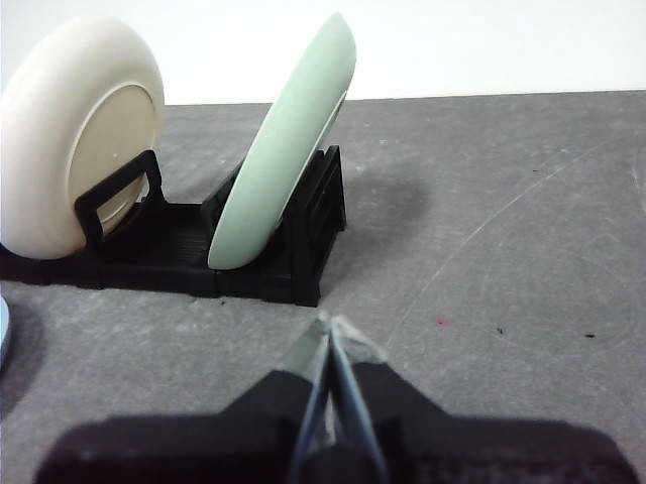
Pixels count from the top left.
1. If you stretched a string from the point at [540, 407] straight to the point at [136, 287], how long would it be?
298 millimetres
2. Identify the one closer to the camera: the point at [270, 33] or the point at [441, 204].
The point at [441, 204]
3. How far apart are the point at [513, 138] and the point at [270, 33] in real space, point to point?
424 millimetres
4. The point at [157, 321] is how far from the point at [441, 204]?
273 millimetres
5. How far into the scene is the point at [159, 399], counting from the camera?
272 millimetres
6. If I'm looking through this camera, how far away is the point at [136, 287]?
365 millimetres
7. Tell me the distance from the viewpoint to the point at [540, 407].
245 millimetres
